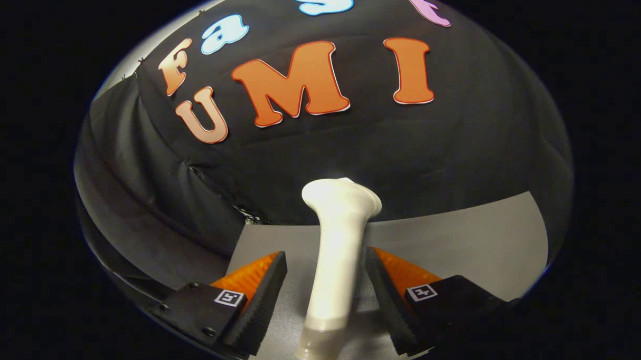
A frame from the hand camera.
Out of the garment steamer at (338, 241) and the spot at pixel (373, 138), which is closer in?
That would be the garment steamer at (338, 241).
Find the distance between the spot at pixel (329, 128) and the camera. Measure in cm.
That's 66.8 centimeters.
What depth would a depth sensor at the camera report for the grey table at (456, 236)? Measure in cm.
The camera is 16.5 centimeters from the grey table at (456, 236).
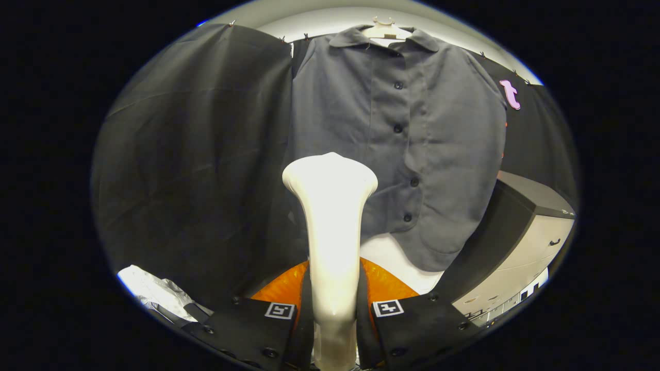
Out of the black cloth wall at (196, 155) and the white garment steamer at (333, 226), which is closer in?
That would be the white garment steamer.
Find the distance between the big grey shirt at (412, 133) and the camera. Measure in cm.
That's 25.8 centimeters.
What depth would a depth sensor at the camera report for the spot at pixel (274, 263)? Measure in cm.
The camera is 102.0 centimeters from the spot at pixel (274, 263).
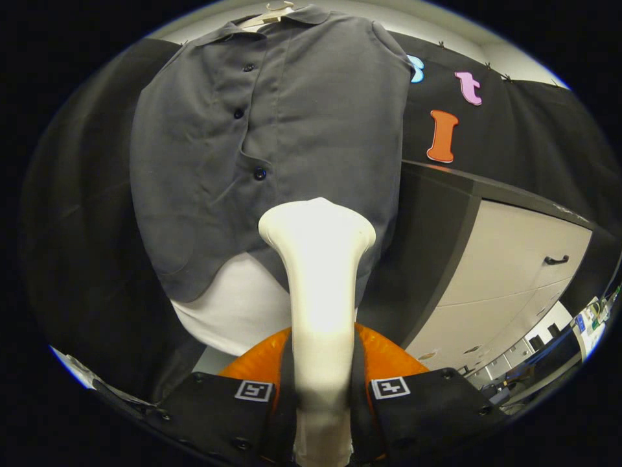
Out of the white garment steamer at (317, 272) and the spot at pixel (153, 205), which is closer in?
That would be the white garment steamer at (317, 272).
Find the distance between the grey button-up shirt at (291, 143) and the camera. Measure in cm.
That's 25.4 centimeters.
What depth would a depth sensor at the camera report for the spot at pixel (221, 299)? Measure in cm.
The camera is 33.4 centimeters from the spot at pixel (221, 299).
